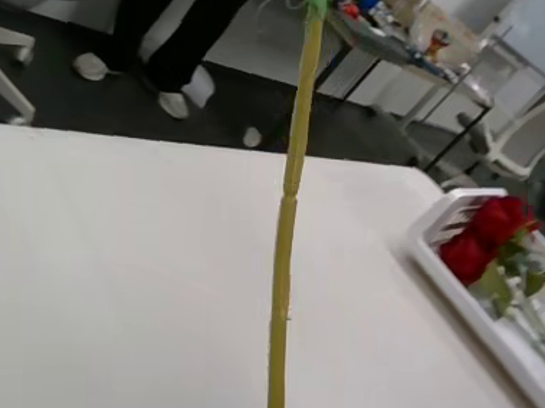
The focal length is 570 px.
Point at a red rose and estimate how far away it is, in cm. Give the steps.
Location: (465, 256)
Edges: (446, 242), (483, 269)
Size in pixels = √((483 − 446)² + (269 − 242)²) = 46 px
True size ≈ 6.5 cm
Distance from the camera = focal length × true size / size in pixels = 570 × 6.5 / 46 = 80.5 cm
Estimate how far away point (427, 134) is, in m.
4.366
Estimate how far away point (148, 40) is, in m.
2.319
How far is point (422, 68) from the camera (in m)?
2.434
